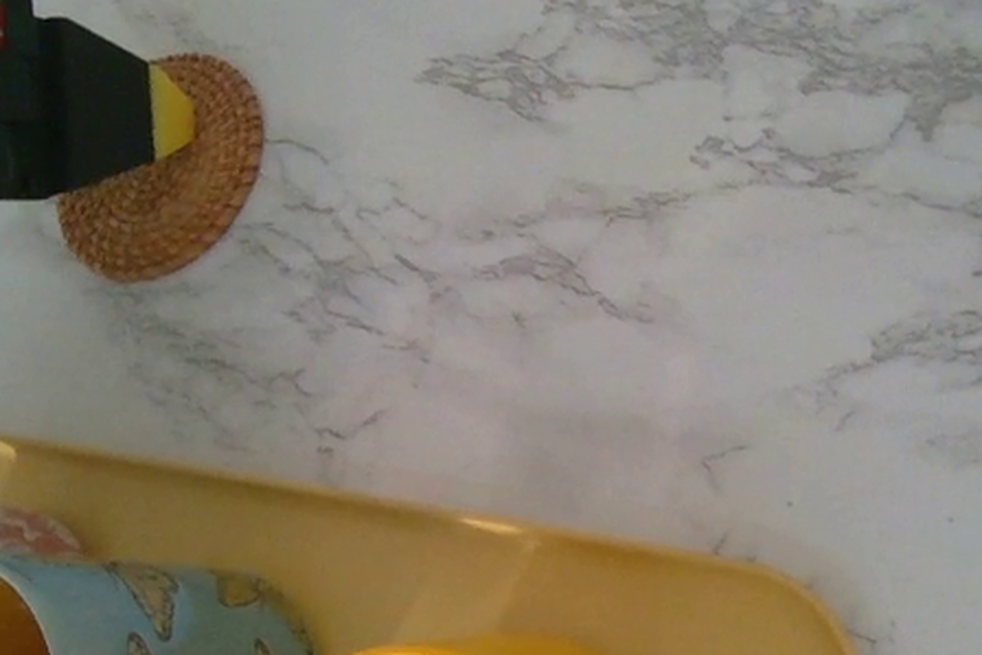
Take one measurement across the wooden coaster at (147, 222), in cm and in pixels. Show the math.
Real size ≈ 10.4 cm
Edges: (101, 272), (243, 78)
Apparent size = √((243 - 101)² + (272 - 78)²) = 240 px
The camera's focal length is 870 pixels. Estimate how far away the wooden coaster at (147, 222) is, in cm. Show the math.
Depth = focal length · real size / apparent size = 870 · 10.4 / 240 = 37.7 cm
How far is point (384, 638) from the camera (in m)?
0.290
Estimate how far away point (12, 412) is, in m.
0.377
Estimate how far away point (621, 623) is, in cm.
26.4
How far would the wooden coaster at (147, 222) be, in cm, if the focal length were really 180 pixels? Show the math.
Depth = focal length · real size / apparent size = 180 · 10.4 / 240 = 7.8 cm
